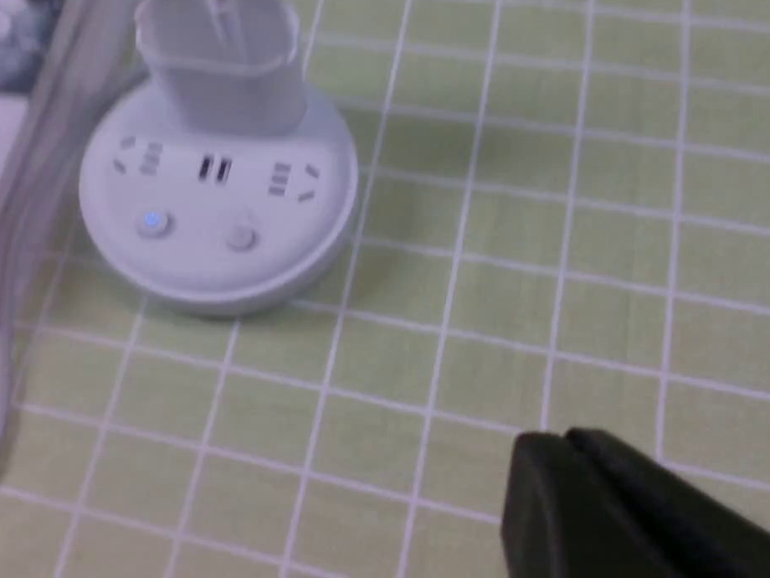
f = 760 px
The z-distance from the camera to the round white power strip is 34.9 cm.
